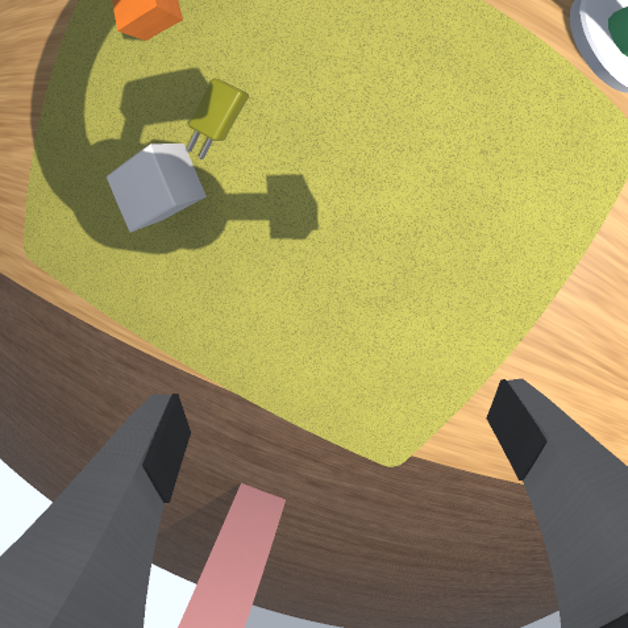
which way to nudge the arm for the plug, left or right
Left
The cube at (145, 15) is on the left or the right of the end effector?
Left
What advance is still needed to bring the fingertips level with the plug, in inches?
About 7.2 inches
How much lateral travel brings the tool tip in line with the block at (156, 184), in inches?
4.4 inches to the left
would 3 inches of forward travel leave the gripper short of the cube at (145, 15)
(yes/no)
Yes
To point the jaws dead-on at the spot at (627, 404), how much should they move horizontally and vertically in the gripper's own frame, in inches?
13.8 inches to the right, 5.5 inches down
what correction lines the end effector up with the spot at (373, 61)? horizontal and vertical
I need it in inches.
1.5 inches to the right, 5.3 inches up
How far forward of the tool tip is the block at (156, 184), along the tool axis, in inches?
About 6.2 inches
